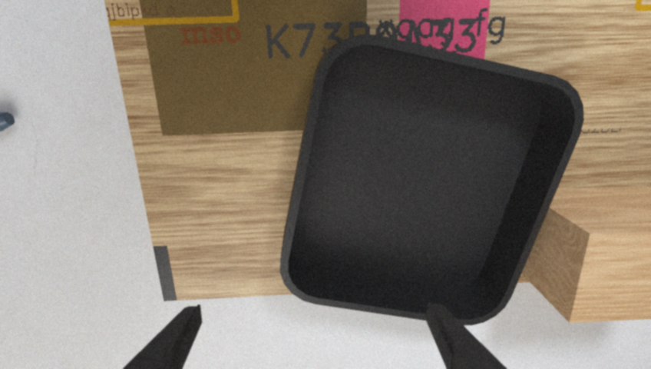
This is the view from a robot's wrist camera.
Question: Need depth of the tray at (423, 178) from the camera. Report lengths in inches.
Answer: Approx. 8.6 inches

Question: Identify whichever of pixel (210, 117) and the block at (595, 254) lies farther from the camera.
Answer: Pixel (210, 117)

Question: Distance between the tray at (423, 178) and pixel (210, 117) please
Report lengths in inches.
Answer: Approx. 4.8 inches

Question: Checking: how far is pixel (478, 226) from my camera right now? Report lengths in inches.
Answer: Approx. 9.0 inches

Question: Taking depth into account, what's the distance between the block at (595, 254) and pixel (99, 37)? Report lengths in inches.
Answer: Approx. 10.2 inches

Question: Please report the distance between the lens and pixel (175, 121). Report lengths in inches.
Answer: Approx. 8.0 inches

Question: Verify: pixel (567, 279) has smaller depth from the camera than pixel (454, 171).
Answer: Yes

